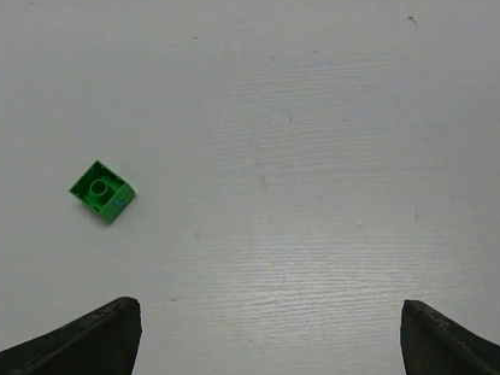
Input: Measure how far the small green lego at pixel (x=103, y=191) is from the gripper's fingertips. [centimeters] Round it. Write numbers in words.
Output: Twenty-six centimetres
